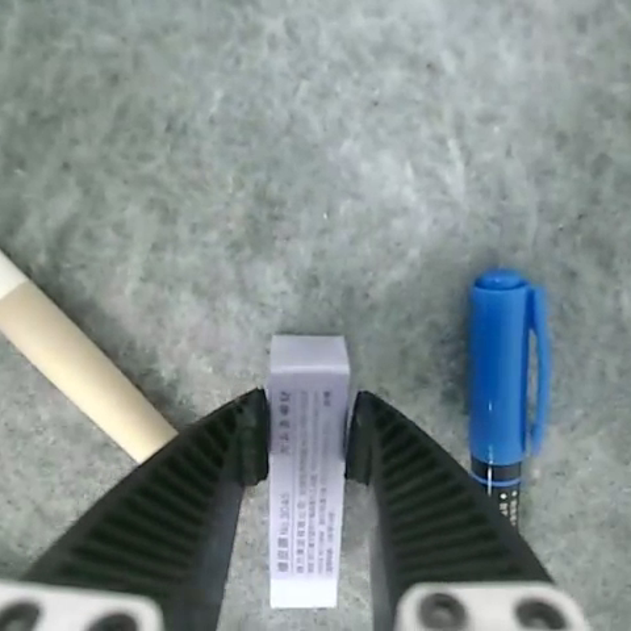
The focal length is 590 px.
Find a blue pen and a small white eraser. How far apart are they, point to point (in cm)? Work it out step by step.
Blue pen: at (505, 381), depth ~ 12.4 cm
Small white eraser: at (310, 500), depth ~ 12.5 cm
Gap in the image plane ~ 4.8 cm
Depth gap = 12.5 - 12.4 = 0.1 cm
Distance = sqrt(gap in the image plane**2 + depth gap**2) = sqrt(4.8**2 + 0.1**2) = 4.8 cm
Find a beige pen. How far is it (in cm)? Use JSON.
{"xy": [36, 342], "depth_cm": 11.9}
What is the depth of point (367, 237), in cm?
12.4
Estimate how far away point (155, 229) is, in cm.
12.2
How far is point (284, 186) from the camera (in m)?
0.120
